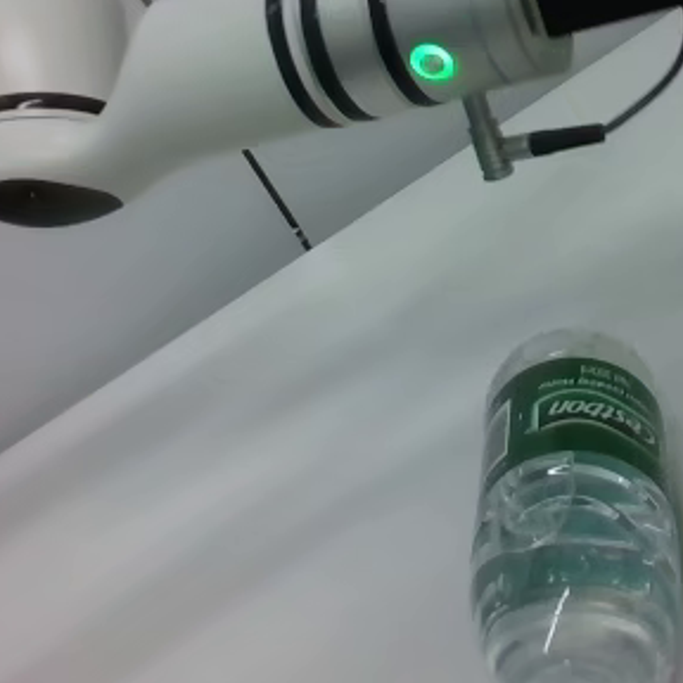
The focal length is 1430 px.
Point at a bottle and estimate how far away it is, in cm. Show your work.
Location: (575, 549)
Opposite edges: (473, 551), (679, 551)
Apparent size = 679 − 473 = 206 px
Physical size ≈ 5.7 cm
Distance = focal length × physical size / apparent size = 1430 × 5.7 / 206 = 39.6 cm
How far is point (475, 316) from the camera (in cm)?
67.0
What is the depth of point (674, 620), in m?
0.395
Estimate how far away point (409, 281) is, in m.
0.746
